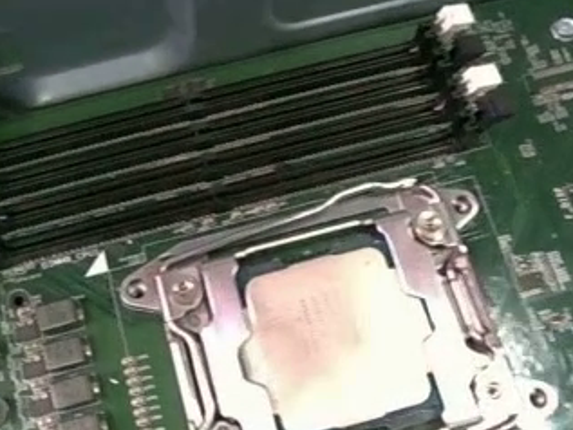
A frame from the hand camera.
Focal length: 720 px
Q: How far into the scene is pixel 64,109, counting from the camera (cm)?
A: 21.0 cm
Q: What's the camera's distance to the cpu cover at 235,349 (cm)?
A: 18.3 cm
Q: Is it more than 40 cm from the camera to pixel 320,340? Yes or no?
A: No
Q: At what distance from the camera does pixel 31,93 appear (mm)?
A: 209 mm
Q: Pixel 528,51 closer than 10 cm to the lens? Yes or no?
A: No
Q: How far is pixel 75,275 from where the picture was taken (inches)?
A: 7.6 in
